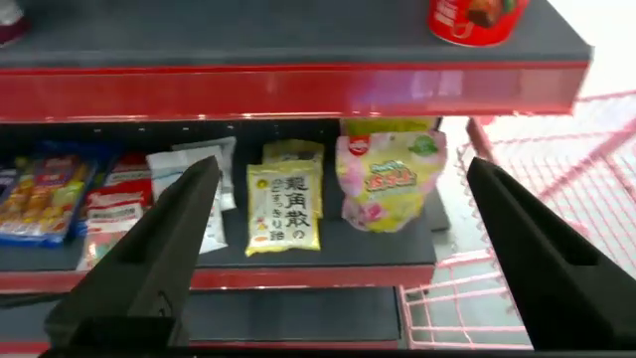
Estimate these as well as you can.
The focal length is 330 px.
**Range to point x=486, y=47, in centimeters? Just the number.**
23.1

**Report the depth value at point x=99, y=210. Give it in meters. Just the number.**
0.607

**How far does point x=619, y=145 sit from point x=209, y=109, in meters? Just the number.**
0.706

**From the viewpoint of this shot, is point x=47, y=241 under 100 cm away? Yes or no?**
yes

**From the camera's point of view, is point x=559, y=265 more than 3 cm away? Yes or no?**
yes

